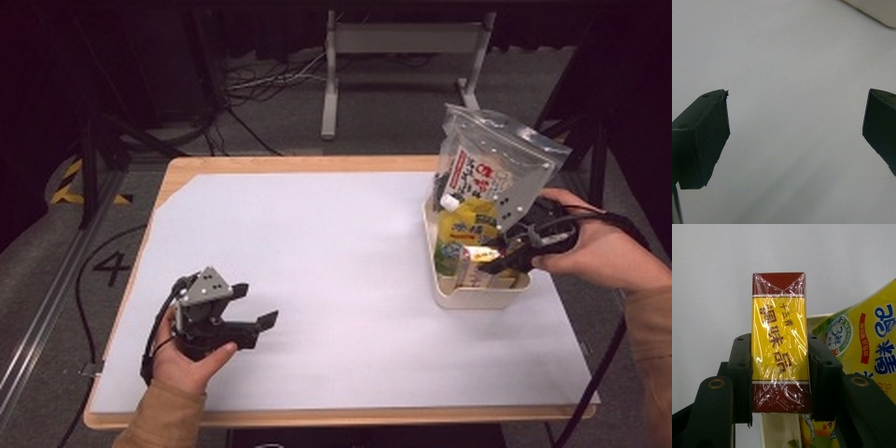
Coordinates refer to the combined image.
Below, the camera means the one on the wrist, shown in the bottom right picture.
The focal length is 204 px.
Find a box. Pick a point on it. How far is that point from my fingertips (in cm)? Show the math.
Where the fingertips would meet: pixel (773, 347), depth ≈ 11.2 cm
Box: pixel (779, 342), depth ≈ 8.9 cm
Forward = object depth − fingertip depth = 8.9 − 11.2 = -2.3 cm
Right of the fingertips ≈ 0.1 cm
Down from the fingertips ≈ -0.4 cm
Distance = √(forward² + right² + down²) = √((-2.3)² + 0.1² + (-0.4)²) = 2.3 cm
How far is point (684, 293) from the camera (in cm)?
27.1
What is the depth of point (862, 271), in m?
0.30
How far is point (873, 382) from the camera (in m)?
0.07
